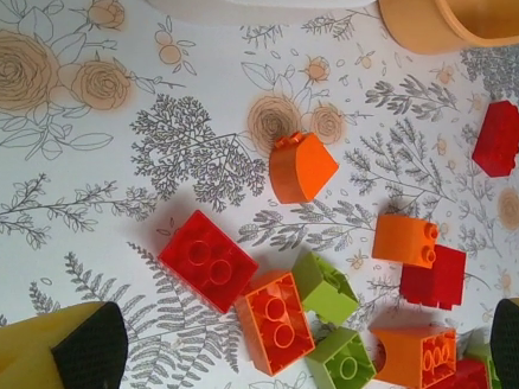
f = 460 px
1. How far does the hand have to reach forward to get level with the lime green brick @ x=325, y=291? A rough figure will do.
Along where the gripper points, the separation between its tips and the lime green brick @ x=325, y=291 is 5 inches.
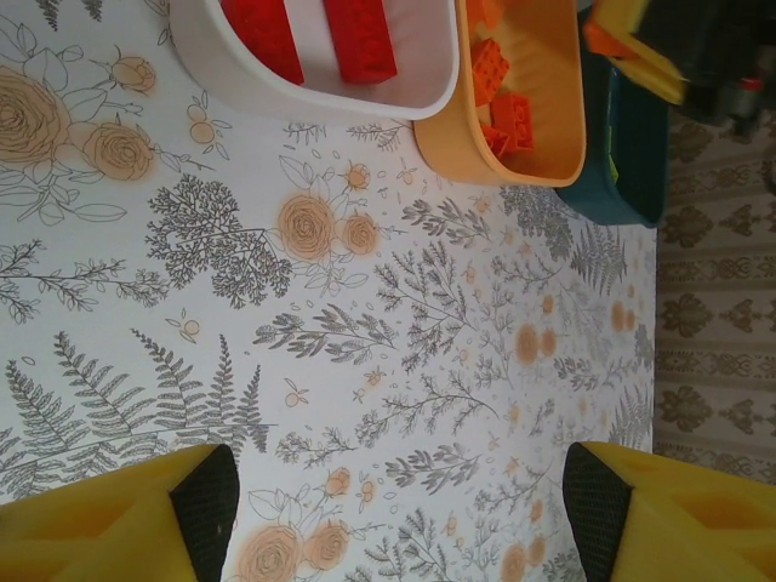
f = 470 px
2. How far does the hand have to reach forward to get level with the orange tray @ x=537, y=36? A rough figure will do.
Along where the gripper points, the separation between its tips and the orange tray is 16 inches.
